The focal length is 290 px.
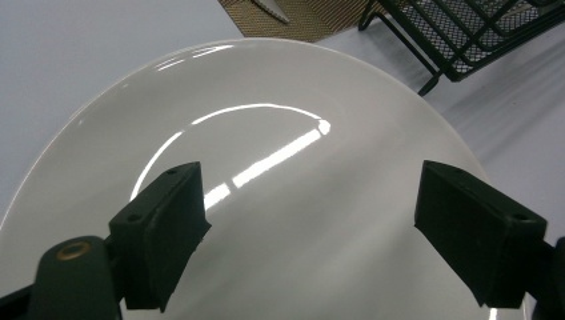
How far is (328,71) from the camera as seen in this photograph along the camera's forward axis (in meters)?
0.158

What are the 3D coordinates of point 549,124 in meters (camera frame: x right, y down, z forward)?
(0.181, -0.024, 0.195)

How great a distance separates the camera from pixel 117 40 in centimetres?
16.8

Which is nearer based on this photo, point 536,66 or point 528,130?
point 528,130

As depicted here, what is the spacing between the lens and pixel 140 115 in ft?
0.445

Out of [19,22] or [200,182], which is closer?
[200,182]

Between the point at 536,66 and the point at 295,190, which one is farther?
the point at 536,66

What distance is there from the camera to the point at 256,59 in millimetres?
153

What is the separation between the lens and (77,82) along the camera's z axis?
0.504ft

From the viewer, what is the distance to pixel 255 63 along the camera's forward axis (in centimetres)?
15.3

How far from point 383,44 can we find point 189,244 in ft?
0.598

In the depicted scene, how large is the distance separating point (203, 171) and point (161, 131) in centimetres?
2.8

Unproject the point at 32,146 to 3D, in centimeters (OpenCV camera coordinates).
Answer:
(-11.9, -0.7, 13.7)

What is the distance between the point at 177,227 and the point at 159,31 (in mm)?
144

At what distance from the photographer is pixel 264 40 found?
15.2cm

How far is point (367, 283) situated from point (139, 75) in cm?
14.3

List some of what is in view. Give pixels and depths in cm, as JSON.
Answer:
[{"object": "white plate", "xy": [267, 134], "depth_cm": 15.4}]

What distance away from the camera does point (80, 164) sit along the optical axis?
0.391 feet
